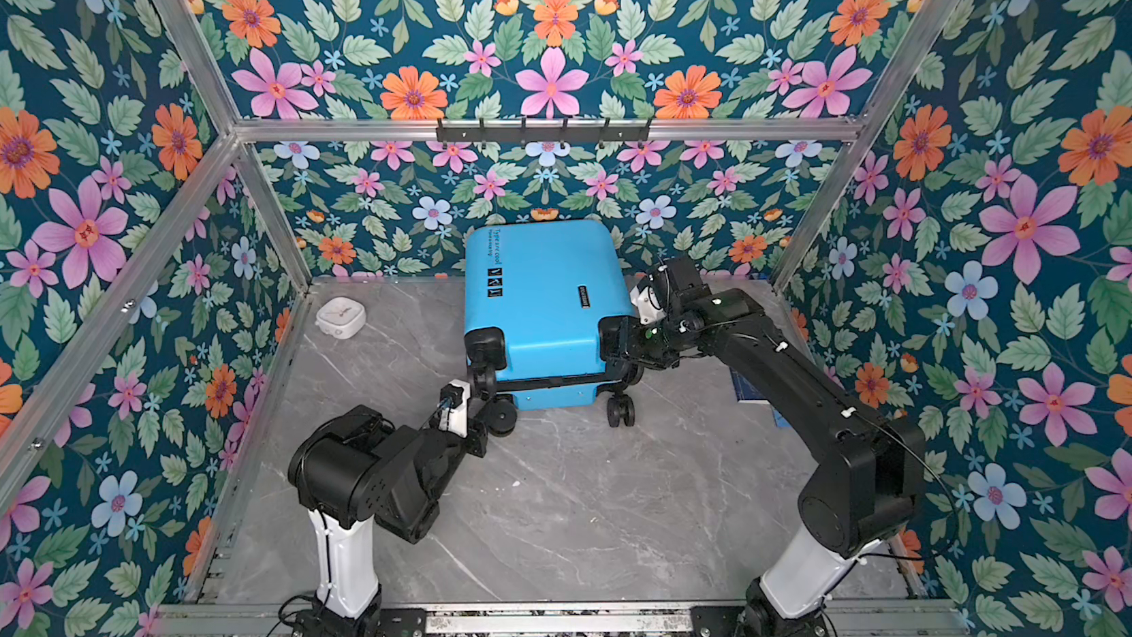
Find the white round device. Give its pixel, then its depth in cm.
(342, 318), 110.3 cm
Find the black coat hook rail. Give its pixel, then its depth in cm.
(607, 133), 92.7 cm
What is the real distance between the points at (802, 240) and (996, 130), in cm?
44.1
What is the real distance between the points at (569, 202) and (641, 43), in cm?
33.9
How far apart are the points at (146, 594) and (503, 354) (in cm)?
65.5
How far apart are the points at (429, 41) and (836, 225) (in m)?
0.895
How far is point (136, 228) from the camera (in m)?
0.740
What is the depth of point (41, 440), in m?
0.553
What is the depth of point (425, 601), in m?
0.785
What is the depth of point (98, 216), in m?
0.673
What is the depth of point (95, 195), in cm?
67.0
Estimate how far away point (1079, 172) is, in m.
0.603
